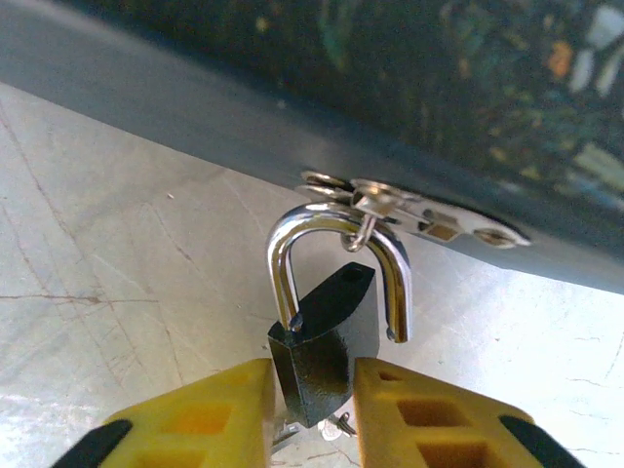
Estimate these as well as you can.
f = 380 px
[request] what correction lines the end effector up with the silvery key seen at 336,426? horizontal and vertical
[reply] right 0.7 cm, down 3.0 cm
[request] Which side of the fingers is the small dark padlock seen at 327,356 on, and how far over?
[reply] right 0.3 cm
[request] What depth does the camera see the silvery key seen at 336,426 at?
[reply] ~11.4 cm
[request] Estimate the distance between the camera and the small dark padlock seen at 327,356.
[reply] ~8.5 cm
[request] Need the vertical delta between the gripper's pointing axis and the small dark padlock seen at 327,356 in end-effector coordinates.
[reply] up 1.1 cm
